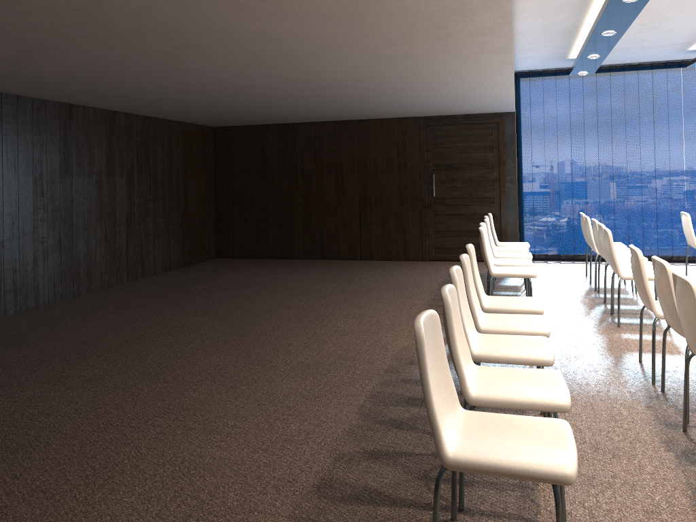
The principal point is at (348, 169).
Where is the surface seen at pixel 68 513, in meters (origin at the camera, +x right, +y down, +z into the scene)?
(-1.21, 1.49, 2.57)

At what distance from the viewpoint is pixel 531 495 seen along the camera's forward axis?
264 cm

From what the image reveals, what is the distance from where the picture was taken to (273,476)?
2.85 m

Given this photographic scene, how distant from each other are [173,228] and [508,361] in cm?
762

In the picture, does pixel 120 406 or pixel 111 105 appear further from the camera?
pixel 111 105

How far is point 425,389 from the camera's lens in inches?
80.5

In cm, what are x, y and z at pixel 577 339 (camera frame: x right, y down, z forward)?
(197, 146, 511)

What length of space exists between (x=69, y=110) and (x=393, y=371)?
549 centimetres

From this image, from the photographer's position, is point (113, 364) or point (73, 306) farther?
point (73, 306)

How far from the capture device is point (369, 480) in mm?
2798

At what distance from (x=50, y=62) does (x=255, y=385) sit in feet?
10.4

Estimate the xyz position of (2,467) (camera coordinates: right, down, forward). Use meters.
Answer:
(-1.75, 1.51, 3.01)

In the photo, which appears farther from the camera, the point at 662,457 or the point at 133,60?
the point at 133,60

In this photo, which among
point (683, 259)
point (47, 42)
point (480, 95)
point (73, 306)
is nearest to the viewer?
point (47, 42)

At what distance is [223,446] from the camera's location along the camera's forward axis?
3.19 meters

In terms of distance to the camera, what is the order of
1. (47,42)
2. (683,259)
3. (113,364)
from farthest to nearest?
(683,259), (113,364), (47,42)

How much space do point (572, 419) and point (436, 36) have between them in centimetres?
269

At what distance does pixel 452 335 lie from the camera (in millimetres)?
2602

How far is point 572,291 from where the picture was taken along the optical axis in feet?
23.7

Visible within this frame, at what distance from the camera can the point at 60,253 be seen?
24.1 feet

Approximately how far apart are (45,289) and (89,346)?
232 cm

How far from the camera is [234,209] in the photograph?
435 inches

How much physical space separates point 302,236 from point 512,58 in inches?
245
